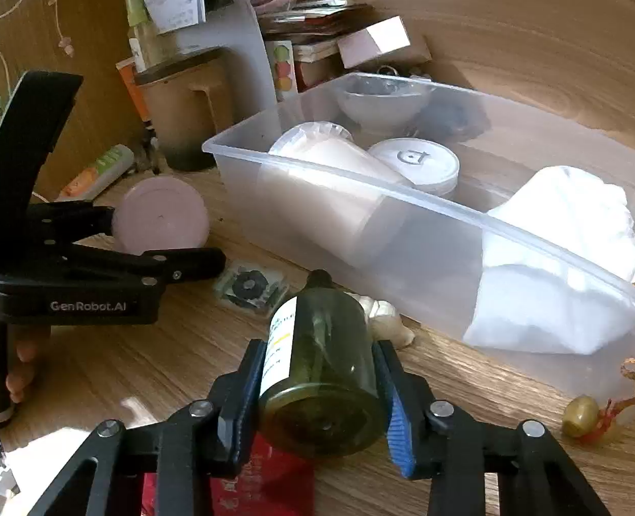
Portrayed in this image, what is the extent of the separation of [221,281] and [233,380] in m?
0.09

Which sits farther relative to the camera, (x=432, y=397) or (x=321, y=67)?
(x=321, y=67)

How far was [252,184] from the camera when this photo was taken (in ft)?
0.50

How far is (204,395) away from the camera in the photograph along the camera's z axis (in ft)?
0.43

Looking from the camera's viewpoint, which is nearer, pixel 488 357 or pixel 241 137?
pixel 488 357

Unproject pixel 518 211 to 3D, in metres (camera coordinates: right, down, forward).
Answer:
(0.093, -0.023, 0.124)

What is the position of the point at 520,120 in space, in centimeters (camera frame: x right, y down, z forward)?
(14.1, -9.7, 17.1)

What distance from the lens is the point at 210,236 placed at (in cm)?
21.4

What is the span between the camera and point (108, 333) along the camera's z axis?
162 mm

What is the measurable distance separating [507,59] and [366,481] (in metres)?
0.36

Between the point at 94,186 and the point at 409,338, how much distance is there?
353 millimetres

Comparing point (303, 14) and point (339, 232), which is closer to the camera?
point (339, 232)

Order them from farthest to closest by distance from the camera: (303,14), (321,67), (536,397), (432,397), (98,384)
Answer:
1. (321,67)
2. (303,14)
3. (98,384)
4. (536,397)
5. (432,397)

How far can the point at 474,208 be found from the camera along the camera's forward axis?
0.20 m

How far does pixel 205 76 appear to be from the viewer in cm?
22.9

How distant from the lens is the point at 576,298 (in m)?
0.08

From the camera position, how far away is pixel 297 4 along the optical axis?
23.2 centimetres

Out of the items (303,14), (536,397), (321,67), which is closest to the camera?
(536,397)

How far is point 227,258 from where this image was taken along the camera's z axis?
0.642ft

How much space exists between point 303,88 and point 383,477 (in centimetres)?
30.6

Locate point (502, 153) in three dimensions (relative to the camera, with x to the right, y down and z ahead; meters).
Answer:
(0.139, -0.080, 0.198)

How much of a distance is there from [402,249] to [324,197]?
37 mm

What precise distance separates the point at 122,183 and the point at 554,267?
0.39 meters
